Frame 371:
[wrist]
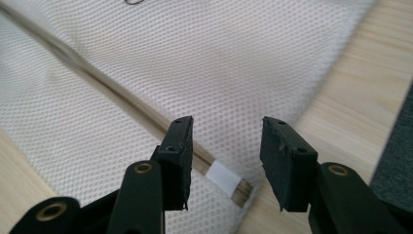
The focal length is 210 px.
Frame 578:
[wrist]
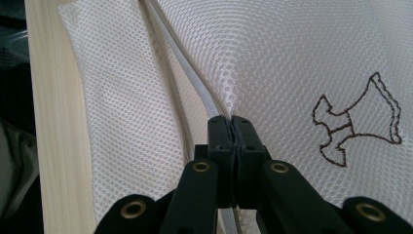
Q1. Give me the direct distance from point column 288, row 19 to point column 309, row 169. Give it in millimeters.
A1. roughly 103 mm

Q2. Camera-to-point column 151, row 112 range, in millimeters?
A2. roughly 155 mm

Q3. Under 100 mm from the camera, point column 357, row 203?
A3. yes

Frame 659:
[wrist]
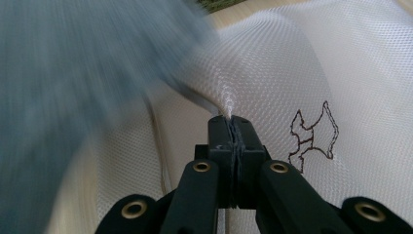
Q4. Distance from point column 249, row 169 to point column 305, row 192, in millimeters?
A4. roughly 21 mm

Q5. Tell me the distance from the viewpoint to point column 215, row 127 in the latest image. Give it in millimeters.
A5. roughly 90 mm

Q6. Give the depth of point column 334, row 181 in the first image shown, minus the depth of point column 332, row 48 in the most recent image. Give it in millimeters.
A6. -146 mm

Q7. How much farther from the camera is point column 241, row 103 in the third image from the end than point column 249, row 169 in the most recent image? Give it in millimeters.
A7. 89 mm

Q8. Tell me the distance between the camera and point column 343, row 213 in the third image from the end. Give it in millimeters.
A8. roughly 51 mm

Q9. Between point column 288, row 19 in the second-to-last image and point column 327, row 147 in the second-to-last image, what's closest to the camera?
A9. point column 327, row 147 in the second-to-last image

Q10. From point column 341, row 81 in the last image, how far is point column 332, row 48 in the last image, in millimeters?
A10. roughly 35 mm

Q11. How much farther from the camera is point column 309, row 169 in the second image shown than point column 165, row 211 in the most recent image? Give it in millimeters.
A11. 55 mm

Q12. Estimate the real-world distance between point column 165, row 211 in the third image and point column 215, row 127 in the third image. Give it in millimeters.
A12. roughly 41 mm

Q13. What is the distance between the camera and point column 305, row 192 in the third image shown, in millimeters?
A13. roughly 57 mm

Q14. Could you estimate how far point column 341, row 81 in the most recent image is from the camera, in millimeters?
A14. roughly 202 mm

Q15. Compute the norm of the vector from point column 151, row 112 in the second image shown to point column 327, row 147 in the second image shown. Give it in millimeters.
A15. roughly 117 mm

